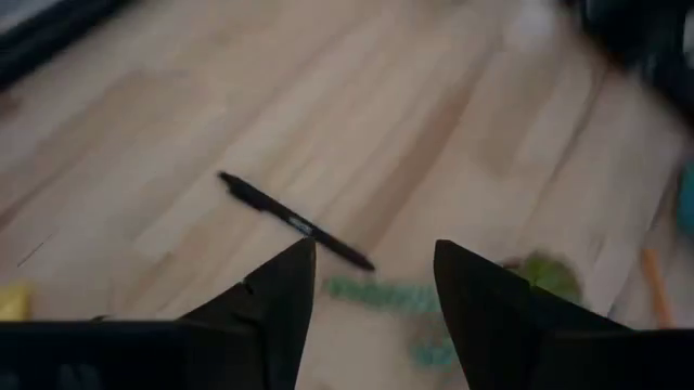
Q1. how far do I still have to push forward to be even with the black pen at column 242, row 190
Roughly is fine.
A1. About 16 cm along the axis.

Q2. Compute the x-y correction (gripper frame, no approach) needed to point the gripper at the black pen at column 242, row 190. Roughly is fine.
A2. The gripper should go 9 cm to the left and 3 cm down.

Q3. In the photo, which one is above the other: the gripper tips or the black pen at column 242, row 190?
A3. In the photo, the black pen at column 242, row 190 is above the gripper tips.

